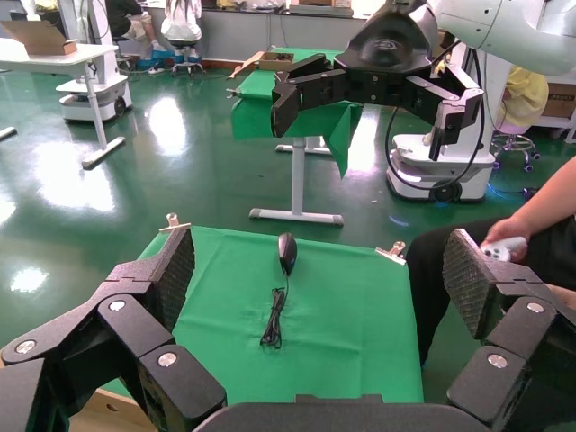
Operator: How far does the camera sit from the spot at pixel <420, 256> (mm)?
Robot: 875 mm
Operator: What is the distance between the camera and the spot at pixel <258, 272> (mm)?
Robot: 852 mm
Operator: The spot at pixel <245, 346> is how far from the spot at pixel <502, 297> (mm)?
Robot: 630 mm
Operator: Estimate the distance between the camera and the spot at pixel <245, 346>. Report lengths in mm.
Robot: 691 mm
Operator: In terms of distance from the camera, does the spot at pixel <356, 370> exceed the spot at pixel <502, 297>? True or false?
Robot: True
